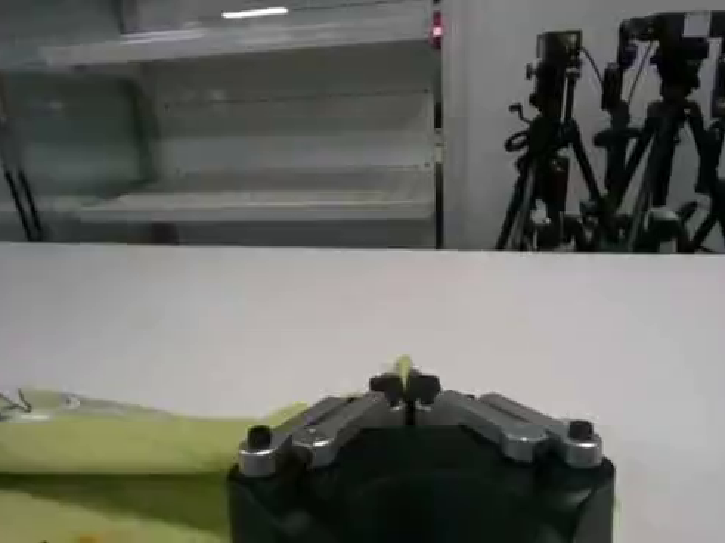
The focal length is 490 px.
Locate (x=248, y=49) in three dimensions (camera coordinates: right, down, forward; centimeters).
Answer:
(-23.2, -45.6, 102.6)

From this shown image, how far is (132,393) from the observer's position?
373 millimetres

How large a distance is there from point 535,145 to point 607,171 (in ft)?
0.63

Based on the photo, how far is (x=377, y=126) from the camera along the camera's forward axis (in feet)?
4.52

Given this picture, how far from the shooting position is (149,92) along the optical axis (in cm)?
149.2

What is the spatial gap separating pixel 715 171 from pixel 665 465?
1.14 metres

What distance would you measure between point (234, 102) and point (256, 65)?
126mm

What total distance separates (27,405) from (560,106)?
947 millimetres

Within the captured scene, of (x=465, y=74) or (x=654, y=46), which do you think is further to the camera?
(x=465, y=74)

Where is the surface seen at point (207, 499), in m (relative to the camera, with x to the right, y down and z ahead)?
(-0.085, 0.125, 0.271)

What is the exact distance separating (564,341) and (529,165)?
768mm

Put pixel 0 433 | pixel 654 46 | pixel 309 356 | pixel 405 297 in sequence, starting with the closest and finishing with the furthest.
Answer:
pixel 0 433 < pixel 309 356 < pixel 405 297 < pixel 654 46

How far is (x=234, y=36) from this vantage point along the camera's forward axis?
103.3 cm

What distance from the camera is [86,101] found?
1.32 meters

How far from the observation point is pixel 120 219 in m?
1.26

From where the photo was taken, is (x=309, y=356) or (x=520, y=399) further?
(x=309, y=356)

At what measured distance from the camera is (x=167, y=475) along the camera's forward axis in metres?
0.28

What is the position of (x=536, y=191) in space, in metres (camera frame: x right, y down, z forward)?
(0.385, -0.177, 1.059)

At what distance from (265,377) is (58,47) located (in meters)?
1.17

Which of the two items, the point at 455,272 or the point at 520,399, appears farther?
the point at 455,272

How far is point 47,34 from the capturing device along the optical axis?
1207 millimetres

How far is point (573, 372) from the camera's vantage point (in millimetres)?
344

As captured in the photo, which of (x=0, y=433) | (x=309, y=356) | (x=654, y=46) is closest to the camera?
(x=0, y=433)
